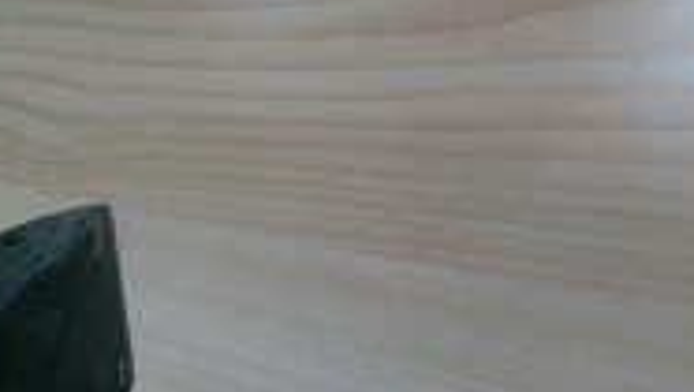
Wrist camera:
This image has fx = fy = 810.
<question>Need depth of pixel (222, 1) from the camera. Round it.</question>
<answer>8in or so.</answer>
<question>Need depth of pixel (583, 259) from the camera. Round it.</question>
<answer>5in or so.</answer>
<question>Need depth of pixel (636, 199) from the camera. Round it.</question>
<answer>6in or so.</answer>
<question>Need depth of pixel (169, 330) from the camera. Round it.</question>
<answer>6in or so.</answer>
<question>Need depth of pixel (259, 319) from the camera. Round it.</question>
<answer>6in or so.</answer>
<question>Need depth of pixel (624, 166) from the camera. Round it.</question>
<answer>6in or so.</answer>
